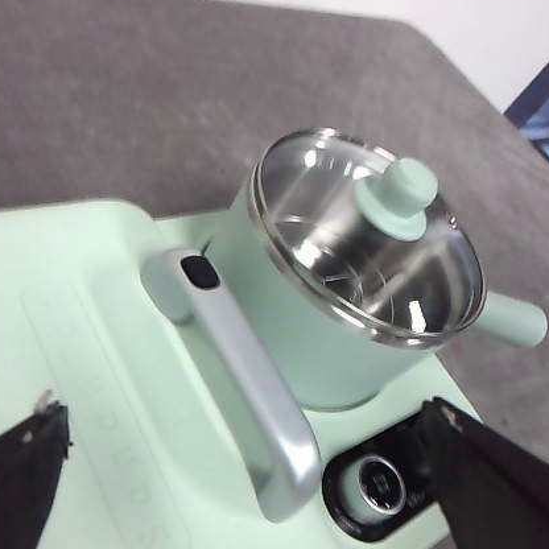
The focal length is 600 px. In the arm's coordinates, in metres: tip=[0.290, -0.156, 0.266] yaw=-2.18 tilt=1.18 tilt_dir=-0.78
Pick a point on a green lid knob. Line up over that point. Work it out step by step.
Green lid knob: at (392, 198)
Going straight down, the gripper lands: below the image
Gap right in the image ≈ 0.107 m
Gap up in the image ≈ 0.194 m
Image right, in the arm's axes = (cos(yaw), sin(yaw)) = (cos(-2.18), sin(-2.18)) = (-0.572, -0.820)
Image up, in the arm's axes = (-sin(yaw), cos(yaw)) = (0.820, -0.572)
Move = gap right × image right + gap up × image up = 0.107 × (-0.572, -0.820) + 0.194 × (0.820, -0.572) = (0.098, -0.199) m
Goal = tip + move = (0.290, -0.156) + (0.098, -0.199) = (0.388, -0.355) m
Distance to move = √(0.098² + (-0.199)²) = 0.222 m
Lined up already (within 0.02 m)? 0.222 ≥ 0.02, so no
